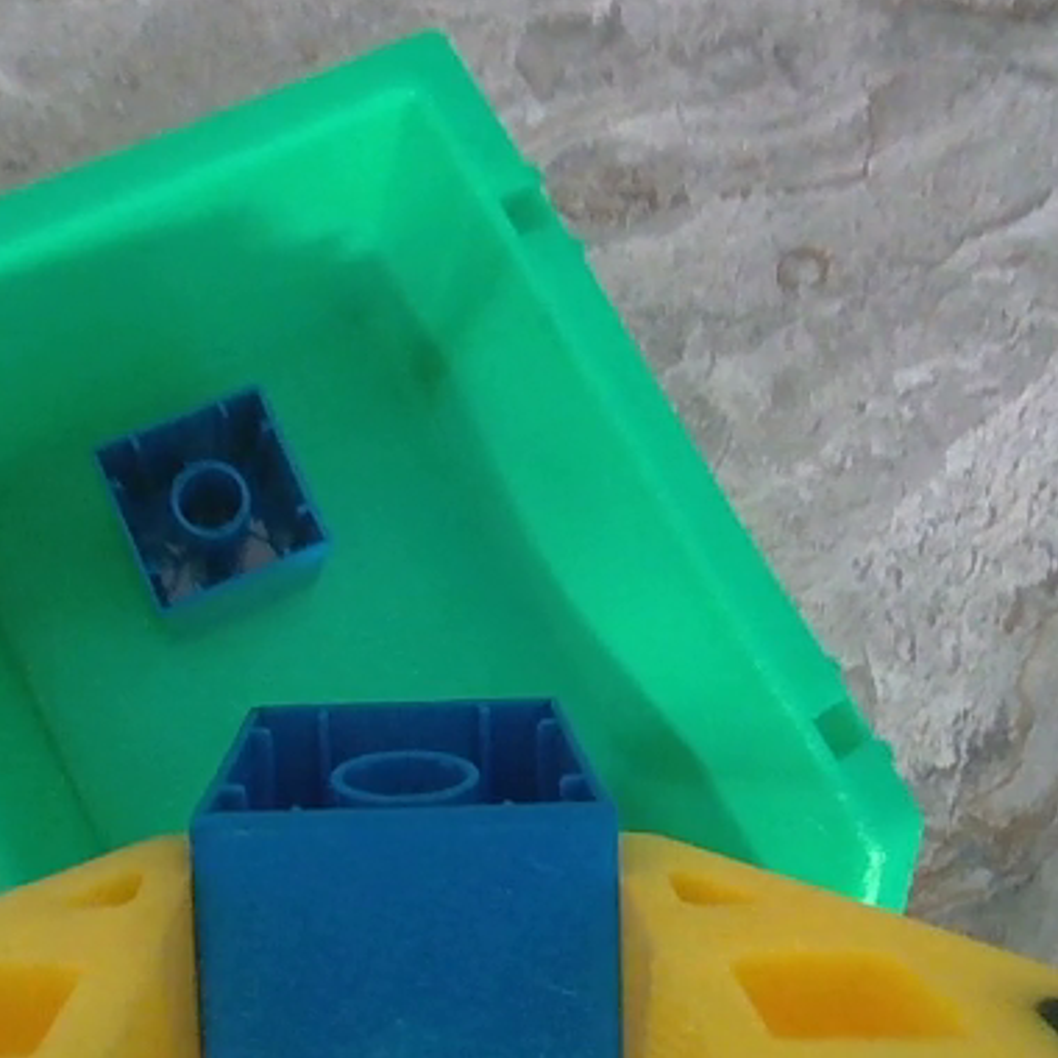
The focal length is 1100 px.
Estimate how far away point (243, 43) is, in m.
0.26
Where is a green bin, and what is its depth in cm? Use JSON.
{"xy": [708, 652], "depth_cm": 16.6}
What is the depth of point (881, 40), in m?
0.28
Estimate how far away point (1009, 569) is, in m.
0.25
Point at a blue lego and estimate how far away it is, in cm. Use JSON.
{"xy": [402, 889], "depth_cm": 7.6}
